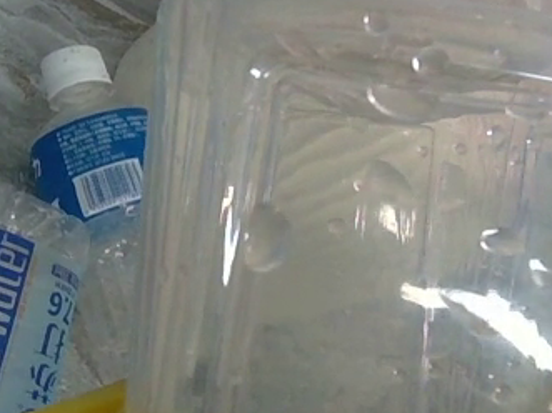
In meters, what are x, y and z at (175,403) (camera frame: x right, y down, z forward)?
(-0.010, 0.019, 0.066)

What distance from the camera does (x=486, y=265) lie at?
2.78 inches

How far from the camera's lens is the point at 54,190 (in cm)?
29.9

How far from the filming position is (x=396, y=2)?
7.0cm

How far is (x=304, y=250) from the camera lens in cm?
6.5

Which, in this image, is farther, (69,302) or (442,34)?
(69,302)

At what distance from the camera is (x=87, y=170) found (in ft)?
0.961

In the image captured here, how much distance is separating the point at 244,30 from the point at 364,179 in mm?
19

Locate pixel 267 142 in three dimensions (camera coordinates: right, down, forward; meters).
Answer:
(-0.001, -0.006, 0.064)

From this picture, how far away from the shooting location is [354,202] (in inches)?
2.60

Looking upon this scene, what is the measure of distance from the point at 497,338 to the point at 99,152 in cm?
25.0

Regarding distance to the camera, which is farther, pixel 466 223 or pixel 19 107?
pixel 19 107

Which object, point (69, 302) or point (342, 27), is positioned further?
point (69, 302)

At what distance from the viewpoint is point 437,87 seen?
0.070 m

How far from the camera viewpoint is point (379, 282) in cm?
6.7

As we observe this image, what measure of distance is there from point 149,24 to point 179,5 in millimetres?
401

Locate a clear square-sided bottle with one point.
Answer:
(394, 317)

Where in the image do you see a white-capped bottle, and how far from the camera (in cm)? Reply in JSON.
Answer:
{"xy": [95, 157], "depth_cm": 29.4}

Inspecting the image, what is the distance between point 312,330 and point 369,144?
2.0 cm
